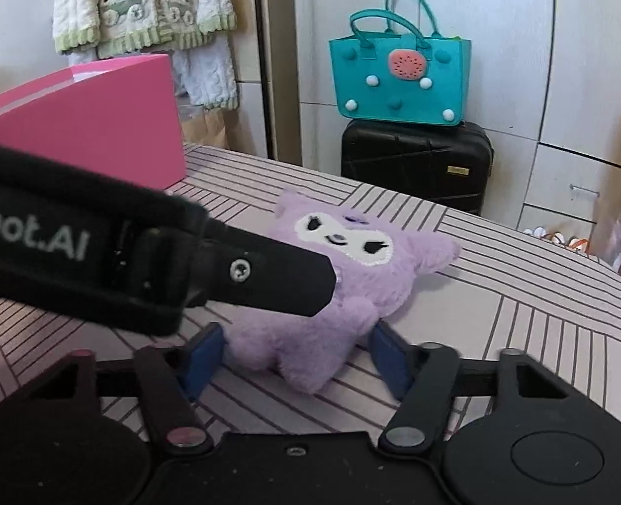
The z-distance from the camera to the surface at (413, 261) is 172 mm.
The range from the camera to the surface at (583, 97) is 692 mm.
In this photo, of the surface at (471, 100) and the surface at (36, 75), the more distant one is the surface at (36, 75).
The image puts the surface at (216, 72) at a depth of 1144 mm.
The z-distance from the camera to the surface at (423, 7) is 752 mm.
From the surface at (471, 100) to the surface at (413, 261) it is 868 mm.
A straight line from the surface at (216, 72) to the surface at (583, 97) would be 1144 mm long.
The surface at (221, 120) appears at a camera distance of 1207 mm.
